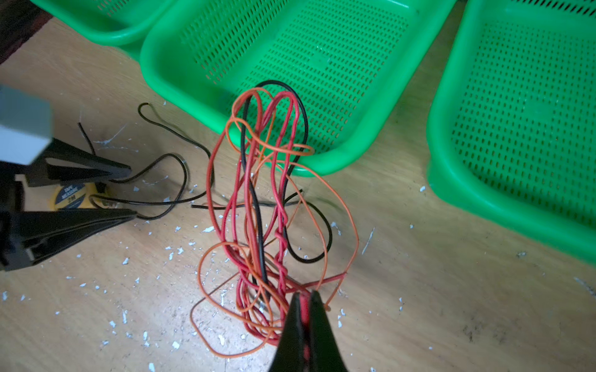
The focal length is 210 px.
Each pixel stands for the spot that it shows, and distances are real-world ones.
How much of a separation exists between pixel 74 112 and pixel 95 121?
4.8 centimetres

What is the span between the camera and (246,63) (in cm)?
32.3

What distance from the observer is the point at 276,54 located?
325 millimetres

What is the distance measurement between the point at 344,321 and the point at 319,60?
320 mm

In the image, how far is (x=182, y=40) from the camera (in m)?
0.248

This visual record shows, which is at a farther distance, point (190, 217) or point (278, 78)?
point (278, 78)

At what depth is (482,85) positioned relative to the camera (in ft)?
0.895

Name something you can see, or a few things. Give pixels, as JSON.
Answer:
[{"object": "red cable", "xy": [281, 225]}]

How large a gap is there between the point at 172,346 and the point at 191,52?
319 millimetres

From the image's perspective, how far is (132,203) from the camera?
10.75 inches

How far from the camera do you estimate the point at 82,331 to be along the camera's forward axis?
0.232 m

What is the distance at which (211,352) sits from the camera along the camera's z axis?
8.44 inches

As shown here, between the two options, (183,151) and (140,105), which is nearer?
(183,151)

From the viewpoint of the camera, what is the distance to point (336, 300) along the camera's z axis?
21.8cm

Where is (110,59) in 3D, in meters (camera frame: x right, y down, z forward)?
(-0.342, -0.205, 0.366)

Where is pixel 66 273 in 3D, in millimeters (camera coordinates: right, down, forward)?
(-291, 103, 254)

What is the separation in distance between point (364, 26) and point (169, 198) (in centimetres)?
37.1

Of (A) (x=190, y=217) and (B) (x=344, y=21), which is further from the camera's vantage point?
(B) (x=344, y=21)
